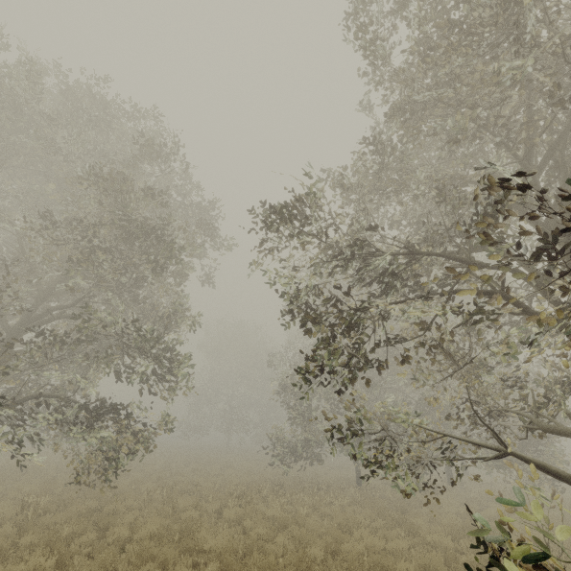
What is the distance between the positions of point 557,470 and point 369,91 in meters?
7.02

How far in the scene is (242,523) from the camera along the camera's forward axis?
390 inches

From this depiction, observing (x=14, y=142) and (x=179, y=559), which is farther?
(x=14, y=142)

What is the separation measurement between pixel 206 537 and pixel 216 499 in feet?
16.4

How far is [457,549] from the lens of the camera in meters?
9.05

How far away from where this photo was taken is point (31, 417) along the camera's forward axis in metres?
8.65

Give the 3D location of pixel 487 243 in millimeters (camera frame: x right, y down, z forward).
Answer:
(1921, -402, 2963)

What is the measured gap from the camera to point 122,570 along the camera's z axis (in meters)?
6.51

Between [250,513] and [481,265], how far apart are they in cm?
1049

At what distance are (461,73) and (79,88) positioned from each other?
1308 centimetres

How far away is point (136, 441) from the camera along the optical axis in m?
10.2

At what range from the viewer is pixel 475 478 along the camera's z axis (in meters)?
5.16

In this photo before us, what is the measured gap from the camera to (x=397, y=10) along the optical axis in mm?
6053

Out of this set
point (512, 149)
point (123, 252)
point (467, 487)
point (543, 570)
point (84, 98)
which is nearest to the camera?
point (543, 570)

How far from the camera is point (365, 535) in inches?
350

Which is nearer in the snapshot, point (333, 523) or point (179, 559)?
point (179, 559)

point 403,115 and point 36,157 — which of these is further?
point 36,157

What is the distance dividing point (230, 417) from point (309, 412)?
73.6ft

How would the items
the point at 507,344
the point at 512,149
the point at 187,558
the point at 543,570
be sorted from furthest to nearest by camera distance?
1. the point at 187,558
2. the point at 512,149
3. the point at 507,344
4. the point at 543,570

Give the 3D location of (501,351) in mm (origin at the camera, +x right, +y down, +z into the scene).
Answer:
(3006, 925, 4322)

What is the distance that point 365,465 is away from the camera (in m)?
5.48

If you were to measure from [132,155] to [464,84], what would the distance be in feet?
29.7

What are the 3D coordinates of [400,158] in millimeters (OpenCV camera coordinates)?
(2710, -2986, 7303)
